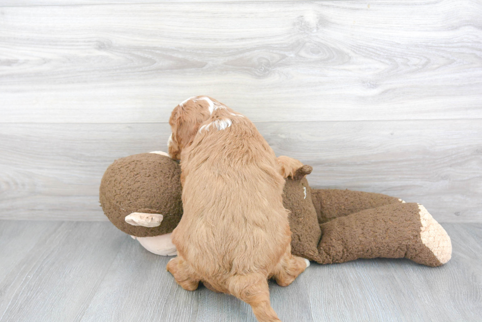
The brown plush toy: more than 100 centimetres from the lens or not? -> No
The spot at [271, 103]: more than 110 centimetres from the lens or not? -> No
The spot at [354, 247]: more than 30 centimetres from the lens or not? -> Yes
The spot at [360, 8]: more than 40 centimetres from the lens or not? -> Yes
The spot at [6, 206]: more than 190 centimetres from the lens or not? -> No
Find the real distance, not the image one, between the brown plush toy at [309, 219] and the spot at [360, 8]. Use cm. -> Approx. 34.8 centimetres
